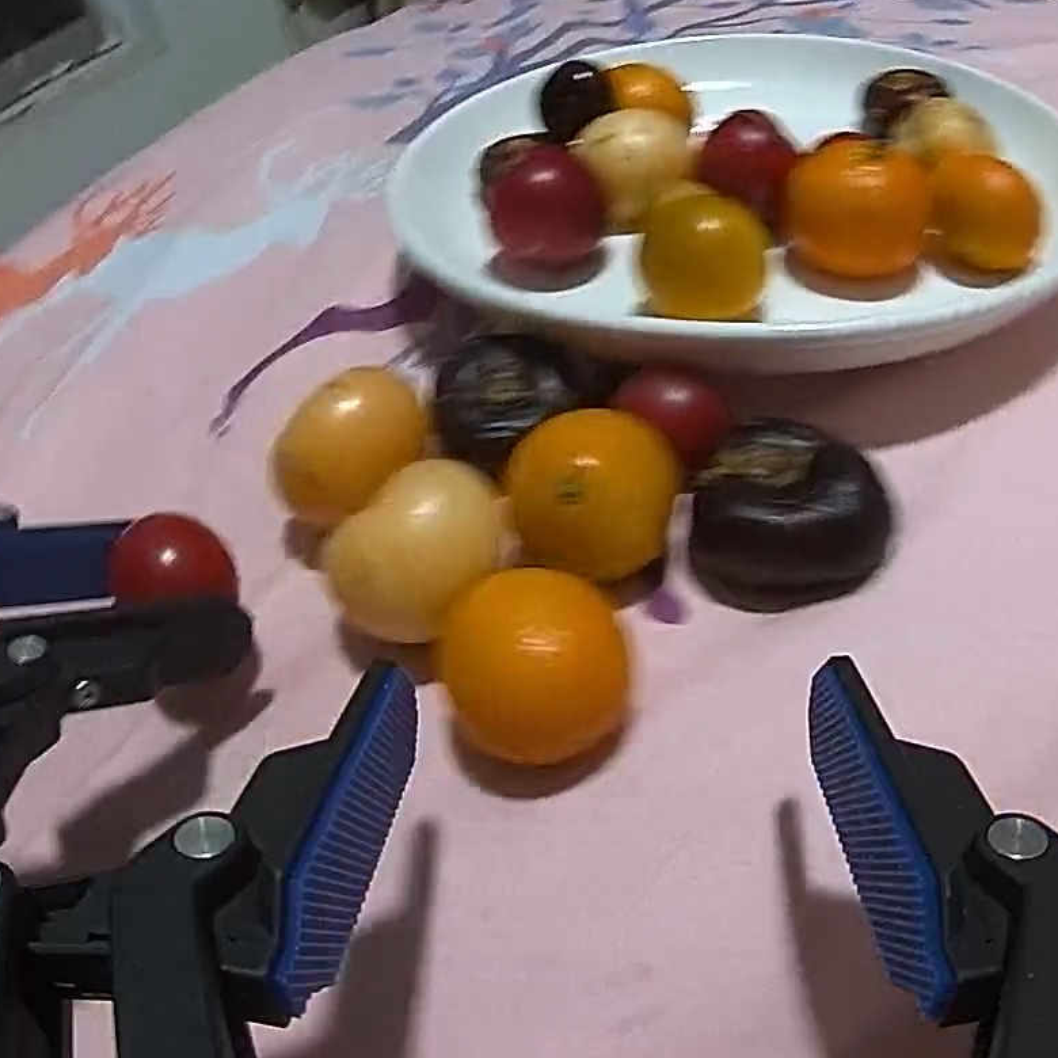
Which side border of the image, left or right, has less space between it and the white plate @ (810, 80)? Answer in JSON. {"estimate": "right"}
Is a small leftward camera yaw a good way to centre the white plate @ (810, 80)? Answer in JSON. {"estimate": "no"}
